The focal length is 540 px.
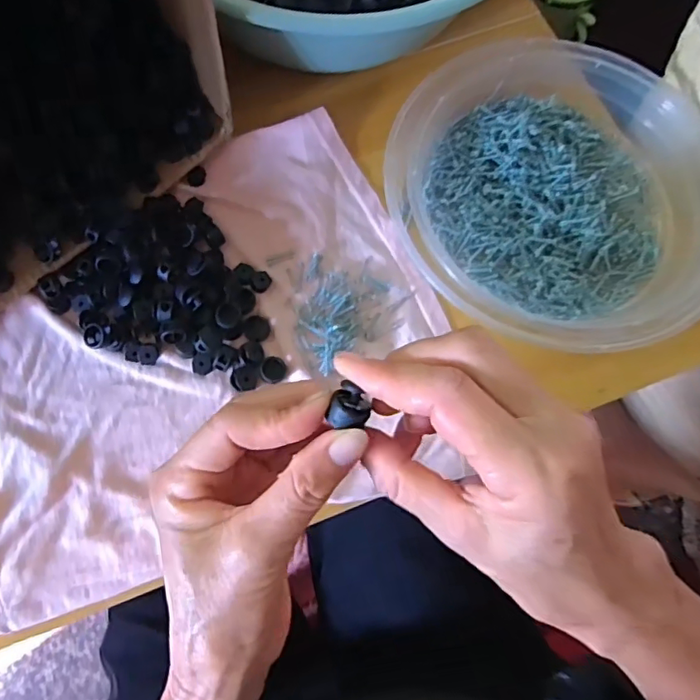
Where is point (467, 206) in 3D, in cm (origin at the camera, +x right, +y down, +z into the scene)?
(7.8, -10.3, 39.1)

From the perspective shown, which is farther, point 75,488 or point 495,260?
point 495,260

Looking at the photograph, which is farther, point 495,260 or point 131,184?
point 495,260

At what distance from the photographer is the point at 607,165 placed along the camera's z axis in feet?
1.375

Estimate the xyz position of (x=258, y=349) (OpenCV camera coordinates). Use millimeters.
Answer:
(-64, -3, 356)

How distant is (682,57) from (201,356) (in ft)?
1.327

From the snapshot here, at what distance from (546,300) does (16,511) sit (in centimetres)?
36.3

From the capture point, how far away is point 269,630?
224 millimetres

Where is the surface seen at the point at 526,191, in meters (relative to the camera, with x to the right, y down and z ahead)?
(0.117, -0.113, 0.391)

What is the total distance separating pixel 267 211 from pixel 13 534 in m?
0.266

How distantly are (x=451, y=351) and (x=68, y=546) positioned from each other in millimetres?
259

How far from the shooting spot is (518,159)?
39.1 cm

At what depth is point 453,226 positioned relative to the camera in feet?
1.278

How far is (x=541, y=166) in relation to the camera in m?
0.395

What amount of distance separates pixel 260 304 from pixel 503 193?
7.29 inches

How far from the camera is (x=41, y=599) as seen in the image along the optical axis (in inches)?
12.06

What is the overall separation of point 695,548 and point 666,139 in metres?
0.673

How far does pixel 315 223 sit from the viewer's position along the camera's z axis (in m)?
0.384

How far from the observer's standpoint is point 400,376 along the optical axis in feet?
0.687

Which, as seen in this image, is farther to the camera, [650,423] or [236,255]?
[650,423]

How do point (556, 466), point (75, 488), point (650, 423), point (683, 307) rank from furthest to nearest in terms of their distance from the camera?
point (650, 423) > point (683, 307) > point (75, 488) > point (556, 466)

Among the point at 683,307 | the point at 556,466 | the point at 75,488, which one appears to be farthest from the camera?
the point at 683,307

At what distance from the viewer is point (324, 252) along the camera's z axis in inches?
14.93
